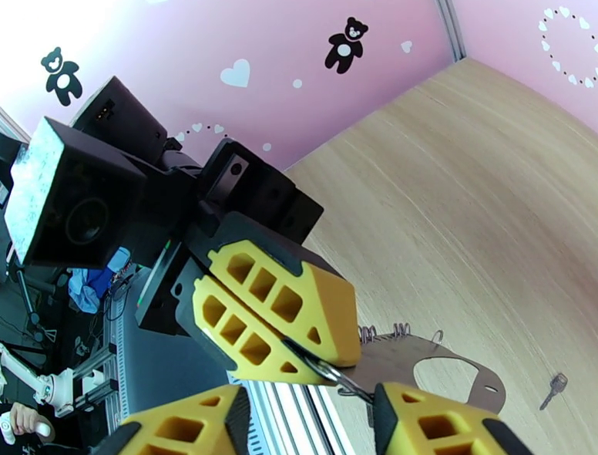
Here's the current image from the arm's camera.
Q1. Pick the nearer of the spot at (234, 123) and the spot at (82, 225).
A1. the spot at (82, 225)

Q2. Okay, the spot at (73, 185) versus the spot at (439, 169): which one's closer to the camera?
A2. the spot at (73, 185)

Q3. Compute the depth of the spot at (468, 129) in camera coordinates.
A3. 0.569 m

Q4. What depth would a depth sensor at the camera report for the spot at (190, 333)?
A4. 0.121 m

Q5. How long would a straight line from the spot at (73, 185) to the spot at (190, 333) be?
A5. 0.075 m

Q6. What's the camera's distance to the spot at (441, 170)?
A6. 0.549 m

